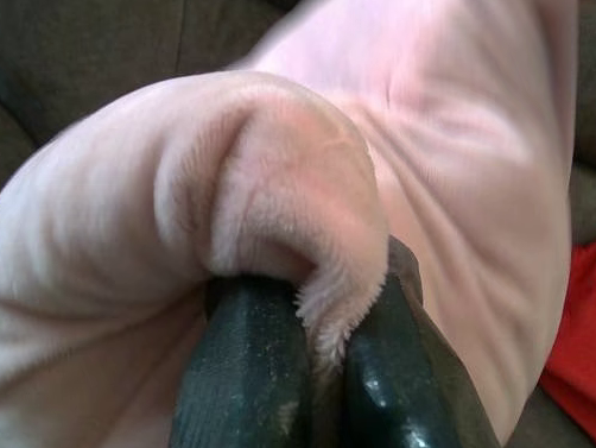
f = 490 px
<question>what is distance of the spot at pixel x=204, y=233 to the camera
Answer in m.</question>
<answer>Around 0.066 metres.</answer>
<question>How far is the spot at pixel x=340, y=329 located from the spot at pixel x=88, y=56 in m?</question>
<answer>Around 0.475 metres.</answer>
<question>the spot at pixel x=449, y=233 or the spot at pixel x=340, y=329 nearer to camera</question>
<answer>The spot at pixel x=340, y=329.</answer>
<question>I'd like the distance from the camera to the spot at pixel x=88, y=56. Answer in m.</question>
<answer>Around 0.450 metres.</answer>
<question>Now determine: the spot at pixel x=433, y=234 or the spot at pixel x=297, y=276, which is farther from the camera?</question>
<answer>The spot at pixel x=433, y=234.</answer>
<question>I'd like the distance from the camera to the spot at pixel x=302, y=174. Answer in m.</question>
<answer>Around 0.062 metres.</answer>
